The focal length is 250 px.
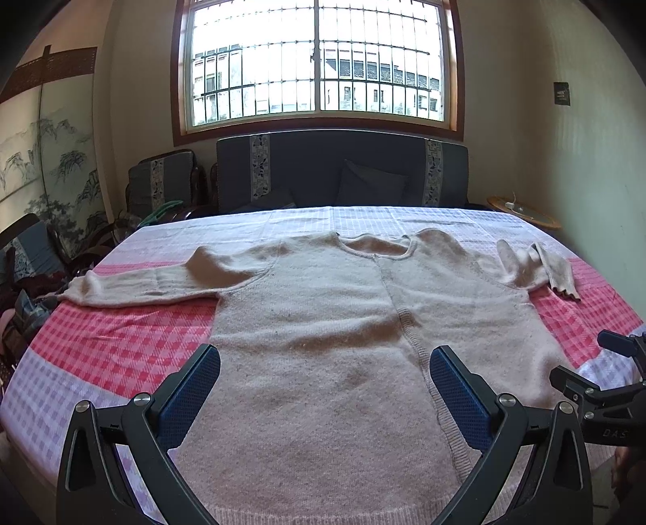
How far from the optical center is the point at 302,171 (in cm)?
126.3

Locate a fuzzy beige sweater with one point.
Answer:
[323,323]

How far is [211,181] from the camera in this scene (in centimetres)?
131.1

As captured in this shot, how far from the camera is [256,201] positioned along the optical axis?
4.303 feet

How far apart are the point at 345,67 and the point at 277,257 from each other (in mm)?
1646

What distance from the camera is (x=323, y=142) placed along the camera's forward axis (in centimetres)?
120.8

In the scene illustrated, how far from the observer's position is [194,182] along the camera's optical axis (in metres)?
1.270

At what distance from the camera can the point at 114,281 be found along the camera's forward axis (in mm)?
348

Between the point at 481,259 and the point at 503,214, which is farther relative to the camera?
the point at 503,214

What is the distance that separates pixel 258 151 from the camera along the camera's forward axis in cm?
122.6

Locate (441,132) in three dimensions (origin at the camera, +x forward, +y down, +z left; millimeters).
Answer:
(1305, -929, -773)

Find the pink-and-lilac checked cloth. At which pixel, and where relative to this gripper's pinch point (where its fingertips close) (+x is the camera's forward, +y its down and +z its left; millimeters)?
(121, 347), offset (97, 59, 257)

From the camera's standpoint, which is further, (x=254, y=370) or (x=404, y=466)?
(x=254, y=370)

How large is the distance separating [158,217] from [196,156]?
59.8 centimetres

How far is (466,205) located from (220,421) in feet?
5.278

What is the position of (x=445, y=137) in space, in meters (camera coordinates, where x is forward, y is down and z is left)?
(1.320, -0.902, -0.805)

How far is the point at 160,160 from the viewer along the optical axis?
3.901 feet

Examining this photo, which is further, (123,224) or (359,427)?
(123,224)

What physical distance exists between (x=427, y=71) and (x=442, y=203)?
1.073 meters
